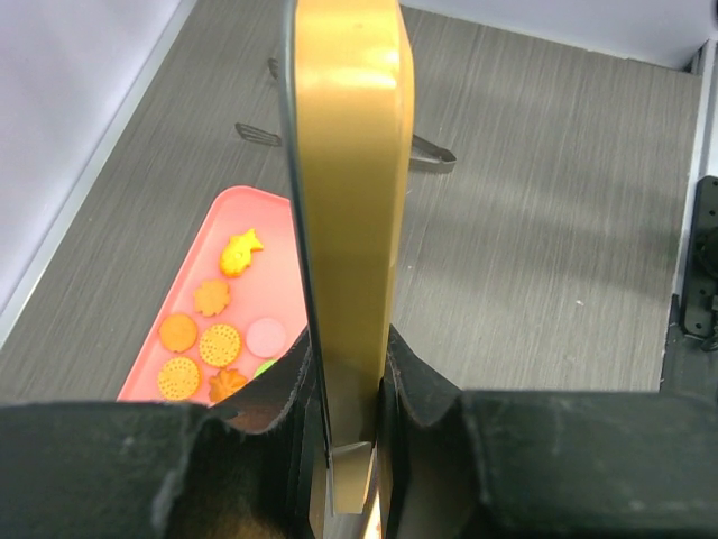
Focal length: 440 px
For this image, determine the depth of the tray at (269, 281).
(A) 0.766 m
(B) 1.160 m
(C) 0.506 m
C
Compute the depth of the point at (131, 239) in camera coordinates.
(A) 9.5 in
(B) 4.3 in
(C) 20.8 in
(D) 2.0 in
C
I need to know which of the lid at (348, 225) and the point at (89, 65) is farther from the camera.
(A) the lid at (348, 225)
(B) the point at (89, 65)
B
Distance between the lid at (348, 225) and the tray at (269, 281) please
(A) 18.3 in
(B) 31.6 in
A
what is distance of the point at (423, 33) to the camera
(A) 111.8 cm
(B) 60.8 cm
B
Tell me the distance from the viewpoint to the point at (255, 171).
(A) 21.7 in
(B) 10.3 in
A
